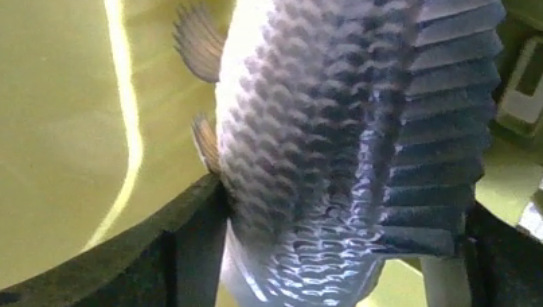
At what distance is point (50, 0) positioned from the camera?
116 millimetres

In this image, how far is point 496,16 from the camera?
85 millimetres

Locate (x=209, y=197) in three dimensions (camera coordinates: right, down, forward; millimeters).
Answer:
(-13, 9, 129)

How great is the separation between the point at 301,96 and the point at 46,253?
0.299 ft

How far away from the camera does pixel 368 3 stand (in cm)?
8.8

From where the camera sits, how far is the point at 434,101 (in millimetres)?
92

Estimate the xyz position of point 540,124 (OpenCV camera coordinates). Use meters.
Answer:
(0.060, -0.006, 0.123)

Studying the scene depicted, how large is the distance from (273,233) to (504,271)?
0.171 ft

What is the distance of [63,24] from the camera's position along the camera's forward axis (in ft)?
0.400

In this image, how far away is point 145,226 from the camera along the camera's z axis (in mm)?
111

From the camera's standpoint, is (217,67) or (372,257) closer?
(372,257)

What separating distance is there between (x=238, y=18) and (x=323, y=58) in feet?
0.076

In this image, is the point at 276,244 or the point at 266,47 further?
the point at 276,244

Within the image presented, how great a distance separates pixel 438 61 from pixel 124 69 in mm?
79

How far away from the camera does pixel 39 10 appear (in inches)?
4.56

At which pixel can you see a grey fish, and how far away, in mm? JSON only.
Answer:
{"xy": [355, 55], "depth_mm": 92}

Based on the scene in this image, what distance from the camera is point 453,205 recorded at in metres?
0.102

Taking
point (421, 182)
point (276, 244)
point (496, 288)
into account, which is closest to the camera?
point (496, 288)
